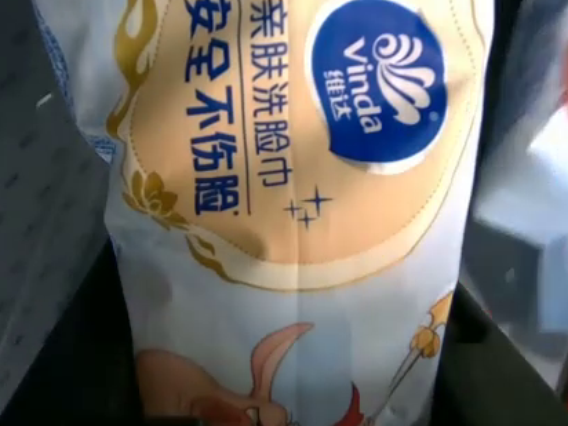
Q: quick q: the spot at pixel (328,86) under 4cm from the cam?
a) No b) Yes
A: a
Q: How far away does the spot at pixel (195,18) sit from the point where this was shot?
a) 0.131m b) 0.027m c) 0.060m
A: c
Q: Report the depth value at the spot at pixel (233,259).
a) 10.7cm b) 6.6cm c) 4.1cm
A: b
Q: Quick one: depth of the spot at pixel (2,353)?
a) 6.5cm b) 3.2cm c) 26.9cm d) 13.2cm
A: c
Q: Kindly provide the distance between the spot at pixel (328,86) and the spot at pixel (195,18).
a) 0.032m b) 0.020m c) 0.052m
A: b
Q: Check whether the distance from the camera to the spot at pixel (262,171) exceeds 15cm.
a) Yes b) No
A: b
